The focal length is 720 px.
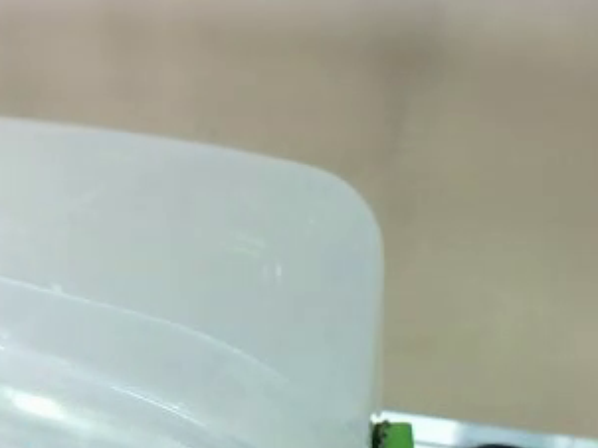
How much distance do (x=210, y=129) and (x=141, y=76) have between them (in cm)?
4.3

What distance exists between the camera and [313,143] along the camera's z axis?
0.33m

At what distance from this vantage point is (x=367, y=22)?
0.30 m

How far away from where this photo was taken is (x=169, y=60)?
33.2cm

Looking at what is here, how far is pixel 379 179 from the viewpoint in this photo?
1.083ft

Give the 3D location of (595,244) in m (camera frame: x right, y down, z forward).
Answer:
(0.137, 0.008, 0.315)

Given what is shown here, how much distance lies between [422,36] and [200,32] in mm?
100

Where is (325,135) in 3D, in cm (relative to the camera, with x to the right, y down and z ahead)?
(1.2, -4.1, 32.8)

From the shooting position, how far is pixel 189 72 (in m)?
0.33

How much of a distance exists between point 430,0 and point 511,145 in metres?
0.07

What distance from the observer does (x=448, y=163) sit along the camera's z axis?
31.8 cm

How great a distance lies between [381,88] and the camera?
312mm

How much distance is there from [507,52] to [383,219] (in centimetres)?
9.8

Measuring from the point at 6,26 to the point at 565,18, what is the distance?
26.9cm

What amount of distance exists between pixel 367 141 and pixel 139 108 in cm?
11.3

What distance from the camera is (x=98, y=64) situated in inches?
13.46

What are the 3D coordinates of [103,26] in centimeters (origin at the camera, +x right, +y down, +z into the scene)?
(-9.4, -9.6, 33.3)

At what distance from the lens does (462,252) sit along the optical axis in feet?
1.10
